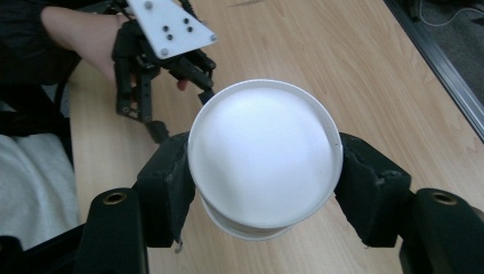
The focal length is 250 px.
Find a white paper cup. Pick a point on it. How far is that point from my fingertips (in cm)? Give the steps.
Where the fingertips would meet: pixel (261, 151), depth: about 11.2 cm
White paper cup: pixel (266, 147), depth: about 9.0 cm
Forward = object depth - fingertip depth = 9.0 - 11.2 = -2.2 cm
Right of the fingertips: about 0.0 cm
Down from the fingertips: about -0.3 cm
Distance = sqrt(forward^2 + right^2 + down^2) = sqrt((-2.2)^2 + 0.0^2 + (-0.3)^2) = 2.2 cm
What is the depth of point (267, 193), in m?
0.08
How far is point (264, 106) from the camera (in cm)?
9.5
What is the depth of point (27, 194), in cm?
33.1
